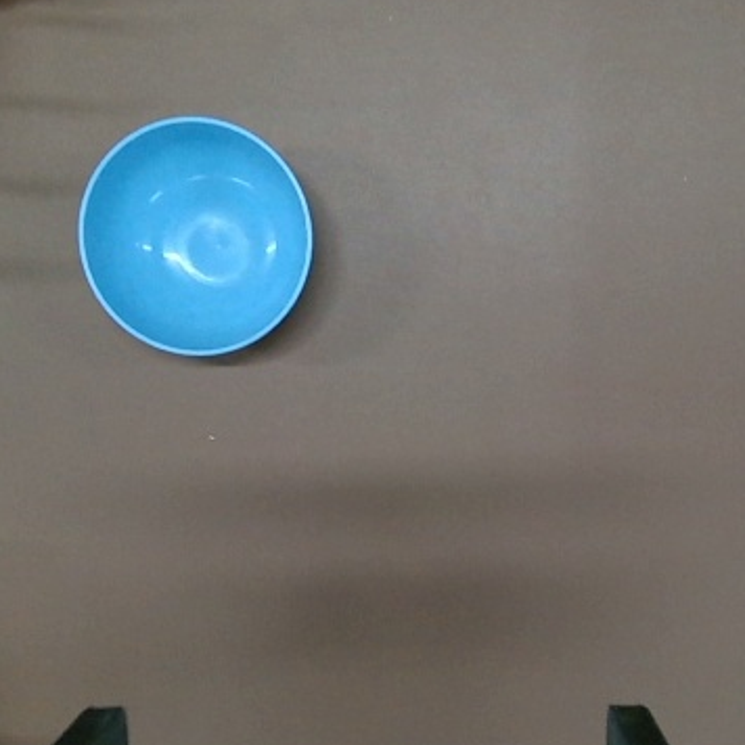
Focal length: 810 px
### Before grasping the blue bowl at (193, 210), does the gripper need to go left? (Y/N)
Y

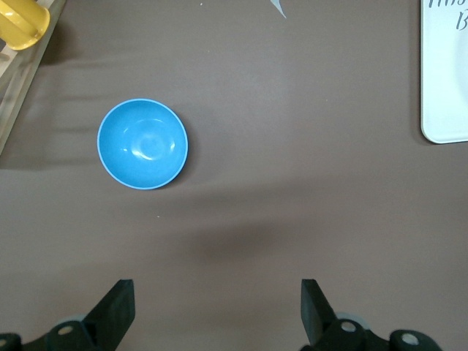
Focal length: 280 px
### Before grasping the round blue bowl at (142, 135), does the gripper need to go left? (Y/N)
Y

